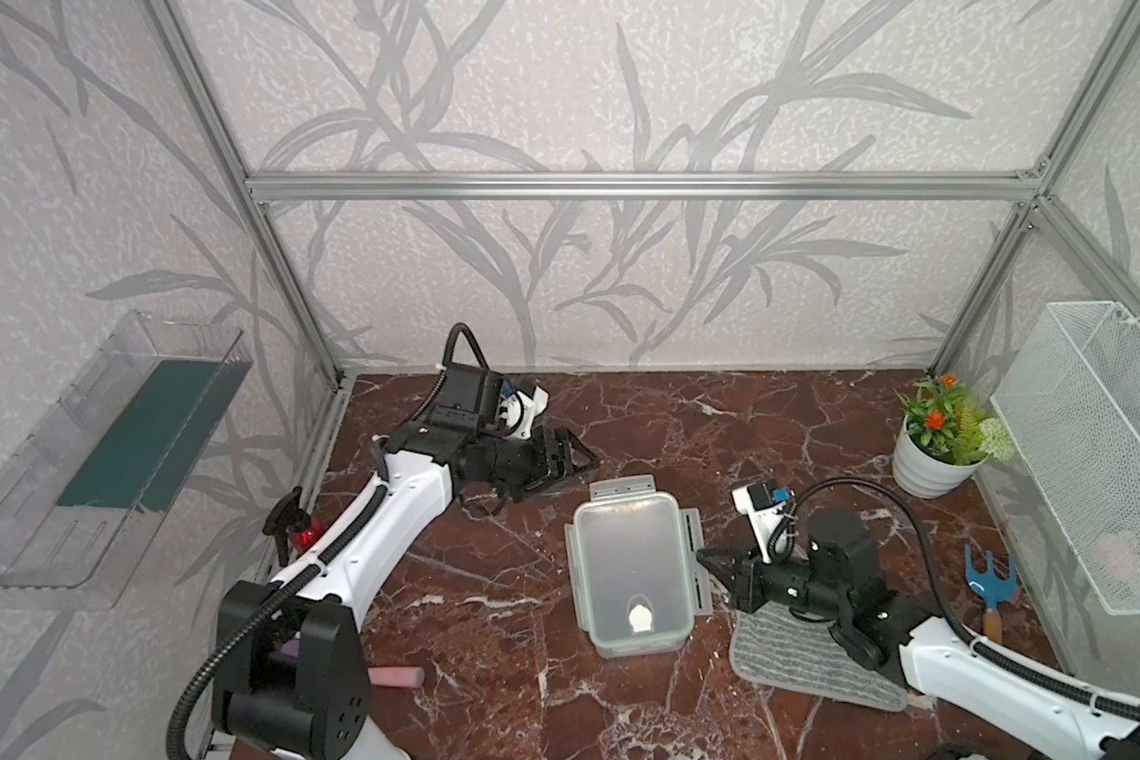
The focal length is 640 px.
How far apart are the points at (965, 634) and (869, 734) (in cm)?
31.8
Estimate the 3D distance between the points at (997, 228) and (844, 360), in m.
0.34
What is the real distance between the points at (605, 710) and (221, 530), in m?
0.61
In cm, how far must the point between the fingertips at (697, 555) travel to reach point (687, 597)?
5.8
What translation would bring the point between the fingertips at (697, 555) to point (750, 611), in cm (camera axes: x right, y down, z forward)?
4.7, 4.6, -9.1
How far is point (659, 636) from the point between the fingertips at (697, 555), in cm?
11.9
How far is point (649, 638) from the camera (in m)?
0.82
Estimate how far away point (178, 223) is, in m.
0.84
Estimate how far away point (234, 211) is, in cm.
96.4
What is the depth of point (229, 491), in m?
0.96
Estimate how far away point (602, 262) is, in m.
1.09
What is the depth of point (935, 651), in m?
0.57
